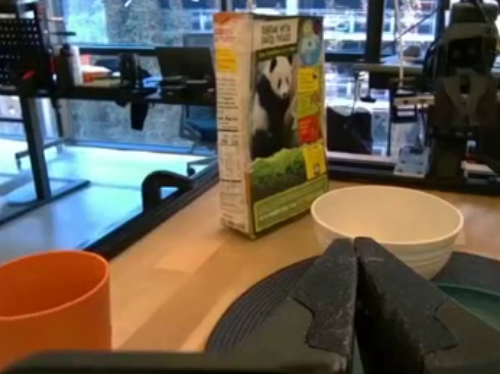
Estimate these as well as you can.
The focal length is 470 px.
Question: Which way and how far, horizontally and vertically, to line the fingers up with the orange cup? Give it in m. A rough figure will do. Format: JSON Count right and up as positive.
Answer: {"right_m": -0.16, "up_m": -0.11}

Question: Are my fingertips within 0.99 meters of the bowl @ (393, 214)? Format: JSON
Answer: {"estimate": true}

Question: What advance is still needed to bring the fingertips level with the orange cup? Give it in m. A rough figure will do. Format: JSON
Answer: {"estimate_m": 0.11}

